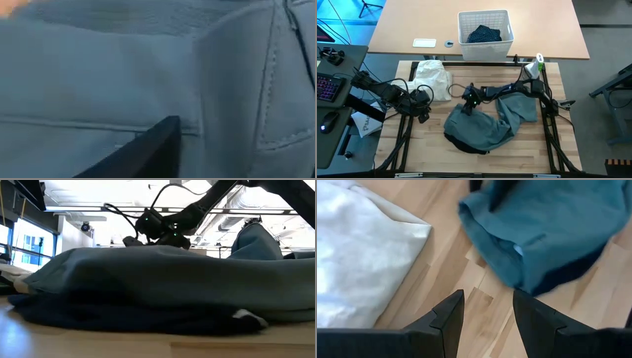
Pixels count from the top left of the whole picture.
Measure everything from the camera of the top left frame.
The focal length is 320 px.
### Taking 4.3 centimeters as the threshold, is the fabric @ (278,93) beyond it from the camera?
yes

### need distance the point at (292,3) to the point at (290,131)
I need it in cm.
The distance is about 4.2 centimeters.

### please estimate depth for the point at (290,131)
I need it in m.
Somewhere near 0.095 meters.

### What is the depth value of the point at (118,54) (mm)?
I'd estimate 144 millimeters.

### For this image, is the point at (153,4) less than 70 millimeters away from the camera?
no

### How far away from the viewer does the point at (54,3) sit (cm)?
It's 17.5 centimeters away.

